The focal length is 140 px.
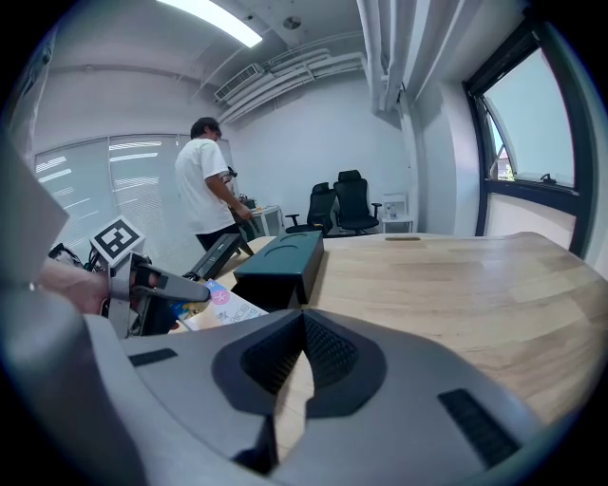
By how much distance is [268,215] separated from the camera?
9.583 ft

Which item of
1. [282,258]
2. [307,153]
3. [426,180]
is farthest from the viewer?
[307,153]

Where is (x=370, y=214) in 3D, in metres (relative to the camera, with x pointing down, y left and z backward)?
(-0.402, -1.047, -2.169)

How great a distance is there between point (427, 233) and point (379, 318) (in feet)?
1.388

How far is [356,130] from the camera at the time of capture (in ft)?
5.896

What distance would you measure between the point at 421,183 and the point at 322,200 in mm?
1442

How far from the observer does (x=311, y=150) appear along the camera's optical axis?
216.9 centimetres

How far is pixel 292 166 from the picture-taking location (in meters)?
2.392

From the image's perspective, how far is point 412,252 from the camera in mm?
336

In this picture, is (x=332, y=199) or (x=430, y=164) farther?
(x=332, y=199)

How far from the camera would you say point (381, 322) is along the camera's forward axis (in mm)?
180

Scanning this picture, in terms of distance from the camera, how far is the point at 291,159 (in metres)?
2.356

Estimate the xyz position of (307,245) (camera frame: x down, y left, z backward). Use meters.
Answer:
(0.013, -0.006, -0.343)

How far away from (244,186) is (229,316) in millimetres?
3292

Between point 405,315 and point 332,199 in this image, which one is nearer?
point 405,315

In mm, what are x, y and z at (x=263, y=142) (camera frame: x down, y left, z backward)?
(-1893, 801, -2422)

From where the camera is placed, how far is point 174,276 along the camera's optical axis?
0.157m

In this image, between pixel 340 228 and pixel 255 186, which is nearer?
pixel 340 228

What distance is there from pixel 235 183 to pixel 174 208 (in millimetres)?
1412

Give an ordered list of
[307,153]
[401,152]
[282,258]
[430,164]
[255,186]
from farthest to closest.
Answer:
[255,186] → [307,153] → [401,152] → [430,164] → [282,258]

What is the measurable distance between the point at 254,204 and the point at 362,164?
6.384 feet

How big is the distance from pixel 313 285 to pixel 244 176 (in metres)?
3.244

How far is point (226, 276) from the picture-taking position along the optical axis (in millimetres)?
402
